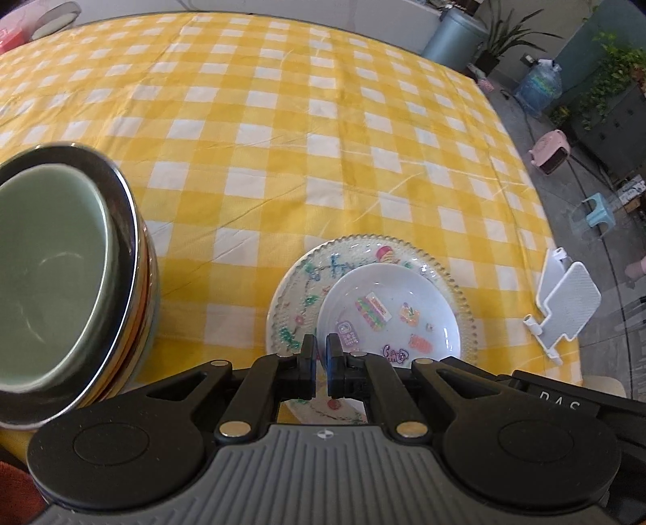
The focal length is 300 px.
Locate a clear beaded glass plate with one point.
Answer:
(299, 291)

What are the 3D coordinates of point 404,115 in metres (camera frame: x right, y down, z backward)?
(0.099, -0.190, -0.326)

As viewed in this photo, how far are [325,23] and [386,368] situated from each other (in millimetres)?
1717

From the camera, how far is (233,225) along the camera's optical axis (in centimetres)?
21.0

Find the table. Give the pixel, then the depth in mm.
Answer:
[464, 135], 353 mm

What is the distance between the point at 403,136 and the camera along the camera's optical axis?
306 millimetres

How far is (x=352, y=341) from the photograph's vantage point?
0.574 feet

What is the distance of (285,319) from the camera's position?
180 mm

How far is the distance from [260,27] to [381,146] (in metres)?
0.289

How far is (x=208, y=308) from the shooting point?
18.3cm

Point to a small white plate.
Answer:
(388,307)

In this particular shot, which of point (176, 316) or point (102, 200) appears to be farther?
point (176, 316)

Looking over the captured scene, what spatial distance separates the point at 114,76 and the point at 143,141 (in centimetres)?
14.5

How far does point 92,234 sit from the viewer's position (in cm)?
10.4

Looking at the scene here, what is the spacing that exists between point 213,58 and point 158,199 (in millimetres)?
218

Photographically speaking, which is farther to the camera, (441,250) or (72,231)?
(441,250)

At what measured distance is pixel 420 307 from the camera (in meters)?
0.194

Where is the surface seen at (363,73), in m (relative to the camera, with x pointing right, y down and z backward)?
(0.054, -0.265, -0.343)

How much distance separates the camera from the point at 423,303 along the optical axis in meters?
0.195

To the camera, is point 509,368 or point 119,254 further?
point 509,368
